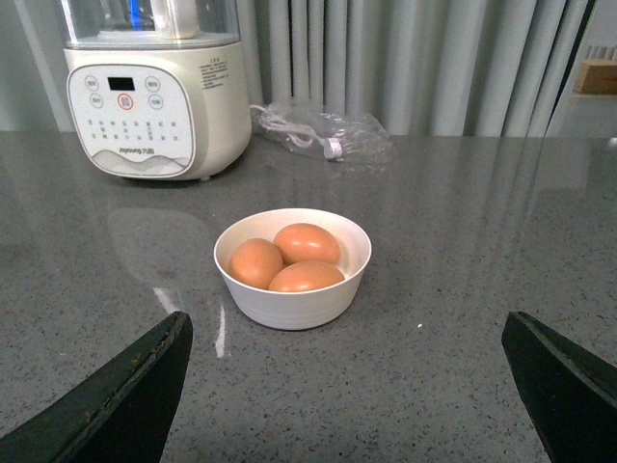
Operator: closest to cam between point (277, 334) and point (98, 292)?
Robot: Point (277, 334) is closest.
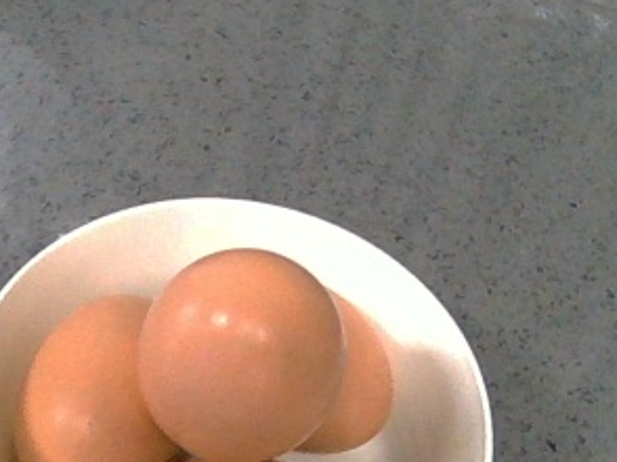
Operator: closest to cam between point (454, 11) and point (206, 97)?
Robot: Point (206, 97) is closest.
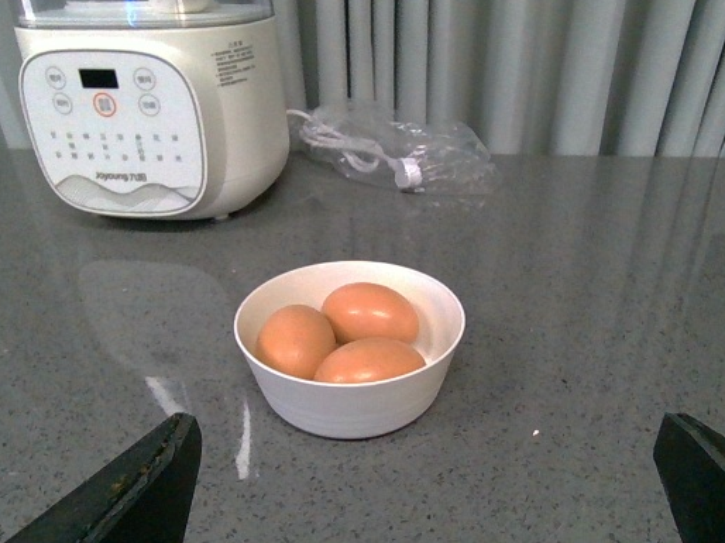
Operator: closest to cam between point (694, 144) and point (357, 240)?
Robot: Point (357, 240) is closest.
